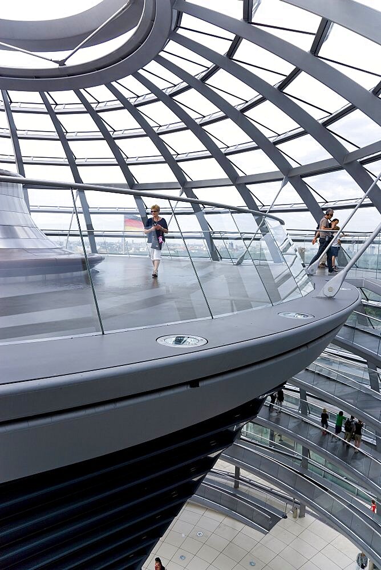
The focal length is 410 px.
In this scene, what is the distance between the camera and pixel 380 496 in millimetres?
13039

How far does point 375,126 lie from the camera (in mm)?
15461

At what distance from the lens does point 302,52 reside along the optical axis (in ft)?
39.5

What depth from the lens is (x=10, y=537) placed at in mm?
3441

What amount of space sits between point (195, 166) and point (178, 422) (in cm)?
2167

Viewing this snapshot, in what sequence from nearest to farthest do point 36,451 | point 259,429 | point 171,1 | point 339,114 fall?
point 36,451
point 171,1
point 339,114
point 259,429

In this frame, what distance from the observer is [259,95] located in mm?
17000

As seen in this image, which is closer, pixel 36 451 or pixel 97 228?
pixel 36 451

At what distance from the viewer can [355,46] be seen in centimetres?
1145

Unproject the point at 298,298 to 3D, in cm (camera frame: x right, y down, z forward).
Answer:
(176, 22, 672)

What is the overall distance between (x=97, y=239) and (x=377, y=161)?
49.6 feet

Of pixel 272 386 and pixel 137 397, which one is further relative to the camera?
pixel 272 386

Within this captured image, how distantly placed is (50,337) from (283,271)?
438 cm

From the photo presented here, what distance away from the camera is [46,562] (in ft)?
12.2

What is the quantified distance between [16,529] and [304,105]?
54.6ft

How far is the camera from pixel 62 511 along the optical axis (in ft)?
11.6

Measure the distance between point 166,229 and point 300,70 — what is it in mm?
11566

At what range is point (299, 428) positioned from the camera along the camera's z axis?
53.7 feet

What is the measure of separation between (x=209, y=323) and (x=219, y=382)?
108 cm

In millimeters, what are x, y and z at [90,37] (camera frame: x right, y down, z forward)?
(-3607, -8961, 14930)

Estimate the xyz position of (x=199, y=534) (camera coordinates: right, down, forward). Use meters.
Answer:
(0.36, 10.24, 16.91)

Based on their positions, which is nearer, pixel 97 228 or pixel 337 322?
pixel 97 228

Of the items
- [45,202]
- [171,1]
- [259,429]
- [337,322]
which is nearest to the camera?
[45,202]
